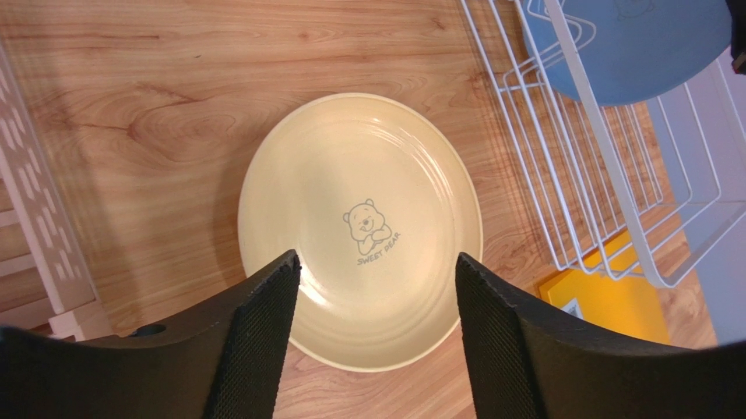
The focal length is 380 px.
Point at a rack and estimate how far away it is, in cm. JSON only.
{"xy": [620, 175], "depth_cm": 29.7}
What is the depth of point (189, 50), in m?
0.249
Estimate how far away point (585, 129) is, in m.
0.485
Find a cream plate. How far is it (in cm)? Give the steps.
Location: (358, 195)
Edges: (286, 116), (438, 344)
Apparent span = √((438 − 286)² + (344 − 116)²) = 274 px
Physical span ≈ 20.0 cm
Depth = focal length × physical span ÷ apparent span = 380 × 20.0 ÷ 274 = 27.7 cm
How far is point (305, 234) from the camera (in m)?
0.267
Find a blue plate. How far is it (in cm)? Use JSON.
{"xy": [651, 50], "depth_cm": 36.1}
